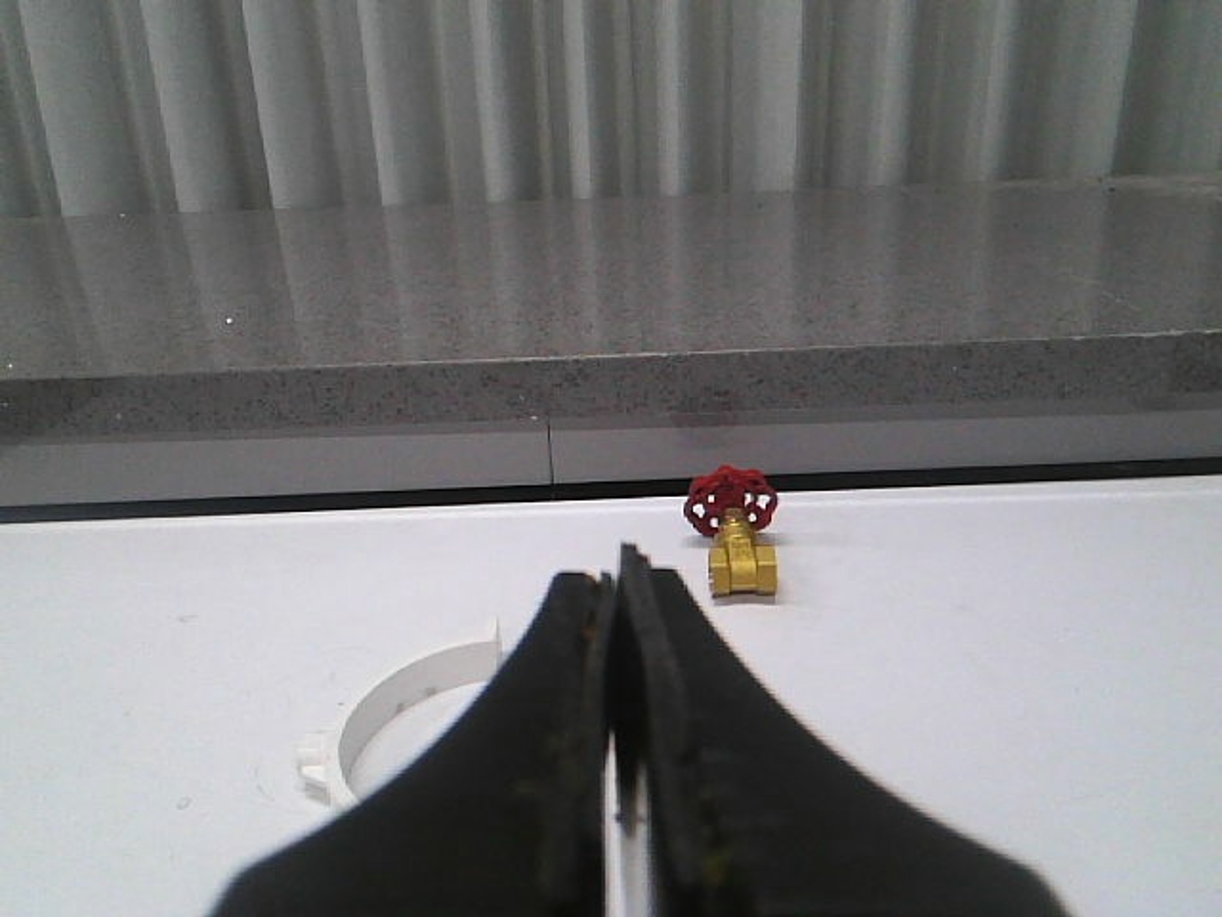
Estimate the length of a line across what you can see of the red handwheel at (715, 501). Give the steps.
Physical span ≈ 5.1 cm
Edges: (683, 505), (776, 494)
Span in the image = √((776 − 683)² + (505 − 494)²) = 94 px
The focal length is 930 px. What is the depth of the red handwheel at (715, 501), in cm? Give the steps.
Distance from the camera = focal length × physical span ÷ span in the image = 930 × 5.1 ÷ 94 = 50.5 cm
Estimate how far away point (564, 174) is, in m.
1.053
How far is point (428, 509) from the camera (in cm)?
59.0
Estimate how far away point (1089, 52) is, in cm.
101.0
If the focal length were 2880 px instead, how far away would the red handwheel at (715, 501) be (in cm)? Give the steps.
Distance from the camera = focal length × physical span ÷ span in the image = 2880 × 5.1 ÷ 94 = 156.3 cm
